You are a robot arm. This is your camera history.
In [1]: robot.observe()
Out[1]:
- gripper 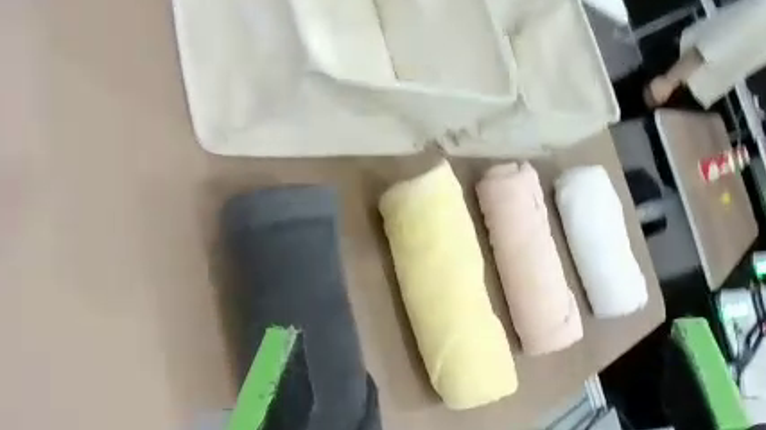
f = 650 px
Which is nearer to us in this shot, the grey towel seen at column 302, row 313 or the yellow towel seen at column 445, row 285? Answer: The grey towel.
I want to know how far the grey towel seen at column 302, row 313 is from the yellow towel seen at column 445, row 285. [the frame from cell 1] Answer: Approximately 18.1 cm.
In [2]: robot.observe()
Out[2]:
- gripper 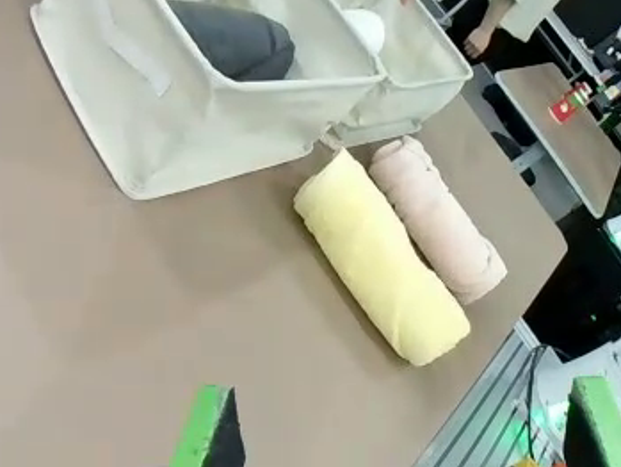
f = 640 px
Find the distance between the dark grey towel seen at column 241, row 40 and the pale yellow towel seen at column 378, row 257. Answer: Approximately 25.2 cm.
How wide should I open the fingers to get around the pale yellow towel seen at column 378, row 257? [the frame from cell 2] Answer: Approximately 7.5 cm.
